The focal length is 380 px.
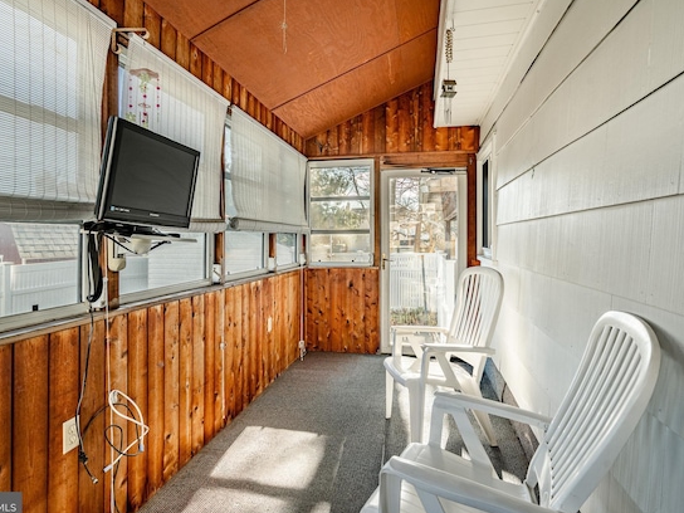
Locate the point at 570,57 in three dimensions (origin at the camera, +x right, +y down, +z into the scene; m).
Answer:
(0.91, -0.80, 1.54)

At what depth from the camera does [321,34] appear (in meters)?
2.59

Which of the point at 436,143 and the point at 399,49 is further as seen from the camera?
the point at 436,143

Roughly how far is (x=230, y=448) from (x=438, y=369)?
54.3 inches

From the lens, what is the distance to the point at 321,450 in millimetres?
2313

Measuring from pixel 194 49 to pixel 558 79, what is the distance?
194cm

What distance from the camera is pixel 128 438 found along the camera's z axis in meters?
1.74

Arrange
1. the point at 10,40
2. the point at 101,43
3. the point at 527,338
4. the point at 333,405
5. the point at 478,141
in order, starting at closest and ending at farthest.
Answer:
the point at 10,40 → the point at 101,43 → the point at 527,338 → the point at 333,405 → the point at 478,141

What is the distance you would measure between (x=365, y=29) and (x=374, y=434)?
2.78m

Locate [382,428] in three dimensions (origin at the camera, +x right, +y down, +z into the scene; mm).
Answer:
(274, 1155, 2602)

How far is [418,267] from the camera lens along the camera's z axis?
4.25 meters

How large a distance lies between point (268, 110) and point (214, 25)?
3.80 feet

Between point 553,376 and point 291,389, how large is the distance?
2.15 m

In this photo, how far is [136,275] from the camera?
194cm

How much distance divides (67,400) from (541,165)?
2288 millimetres

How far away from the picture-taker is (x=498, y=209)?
296 cm

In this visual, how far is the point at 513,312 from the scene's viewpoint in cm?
248

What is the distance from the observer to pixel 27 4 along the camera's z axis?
125 centimetres

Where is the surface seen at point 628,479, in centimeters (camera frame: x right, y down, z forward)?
(80, 62, 109)

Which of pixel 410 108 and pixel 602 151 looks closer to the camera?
pixel 602 151

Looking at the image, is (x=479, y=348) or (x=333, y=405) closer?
(x=479, y=348)

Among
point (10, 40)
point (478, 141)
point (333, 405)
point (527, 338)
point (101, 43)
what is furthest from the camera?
point (478, 141)

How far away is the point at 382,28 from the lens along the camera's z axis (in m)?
2.77
